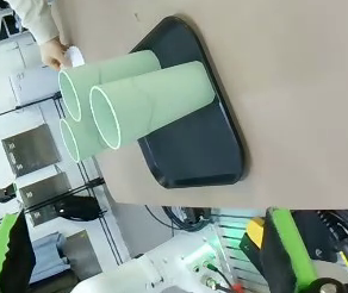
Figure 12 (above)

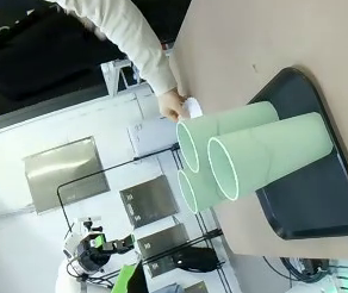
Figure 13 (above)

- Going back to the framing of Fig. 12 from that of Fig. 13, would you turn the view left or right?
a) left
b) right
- b
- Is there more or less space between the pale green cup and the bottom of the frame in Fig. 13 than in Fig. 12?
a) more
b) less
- b
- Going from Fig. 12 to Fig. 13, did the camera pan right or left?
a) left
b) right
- a
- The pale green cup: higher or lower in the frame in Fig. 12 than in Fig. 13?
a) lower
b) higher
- b
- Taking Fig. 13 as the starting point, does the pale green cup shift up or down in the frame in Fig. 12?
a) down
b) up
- b
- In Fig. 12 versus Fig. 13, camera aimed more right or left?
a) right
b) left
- a
